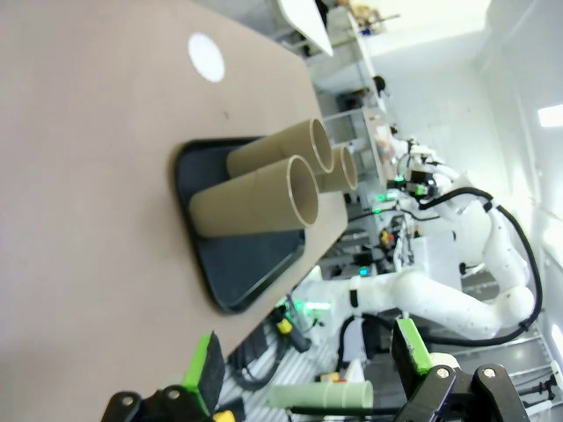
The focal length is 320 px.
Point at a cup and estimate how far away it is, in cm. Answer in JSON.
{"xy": [274, 198], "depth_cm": 34.4}
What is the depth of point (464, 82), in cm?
420.3
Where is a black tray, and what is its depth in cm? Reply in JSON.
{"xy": [239, 265], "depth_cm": 49.9}
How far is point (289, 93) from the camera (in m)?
0.82
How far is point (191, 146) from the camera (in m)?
0.43
